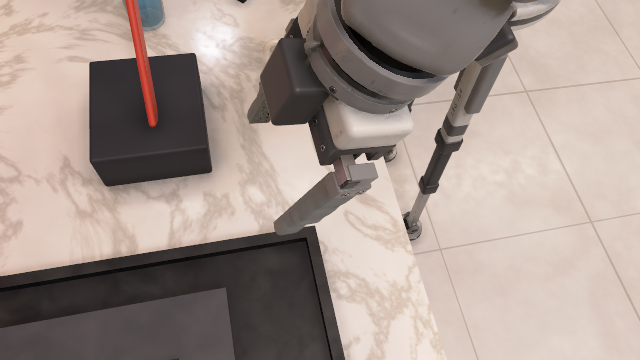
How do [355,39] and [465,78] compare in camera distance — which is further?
[465,78]

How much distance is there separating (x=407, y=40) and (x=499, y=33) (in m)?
0.096

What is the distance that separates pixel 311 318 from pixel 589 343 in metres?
1.320

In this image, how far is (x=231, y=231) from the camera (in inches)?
27.87

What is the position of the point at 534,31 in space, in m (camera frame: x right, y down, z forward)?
(0.983, -0.680, 2.180)

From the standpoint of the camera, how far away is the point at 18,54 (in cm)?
81.2

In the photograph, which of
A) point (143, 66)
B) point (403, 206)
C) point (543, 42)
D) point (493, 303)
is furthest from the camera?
point (543, 42)

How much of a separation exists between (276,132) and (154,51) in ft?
0.892

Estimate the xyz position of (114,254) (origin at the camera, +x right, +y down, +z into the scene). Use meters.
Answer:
(-0.291, 0.105, 0.673)

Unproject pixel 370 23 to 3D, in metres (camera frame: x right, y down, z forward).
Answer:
(0.019, -0.060, 0.182)

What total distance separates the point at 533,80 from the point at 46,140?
1.902 m

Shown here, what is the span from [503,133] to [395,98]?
1.826 m

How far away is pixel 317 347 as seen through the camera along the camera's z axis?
1.979 feet

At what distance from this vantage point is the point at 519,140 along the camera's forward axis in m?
1.884

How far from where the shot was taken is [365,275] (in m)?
0.699

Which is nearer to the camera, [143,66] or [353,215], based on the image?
[143,66]

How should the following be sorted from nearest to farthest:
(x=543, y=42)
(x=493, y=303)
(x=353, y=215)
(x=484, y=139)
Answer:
1. (x=353, y=215)
2. (x=493, y=303)
3. (x=484, y=139)
4. (x=543, y=42)

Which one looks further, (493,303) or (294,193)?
(493,303)

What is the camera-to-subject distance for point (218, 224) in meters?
0.711

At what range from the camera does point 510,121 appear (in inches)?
75.70

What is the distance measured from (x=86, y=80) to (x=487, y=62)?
0.729 meters

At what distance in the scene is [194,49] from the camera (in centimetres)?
85.8

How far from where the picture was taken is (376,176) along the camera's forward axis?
0.253 meters
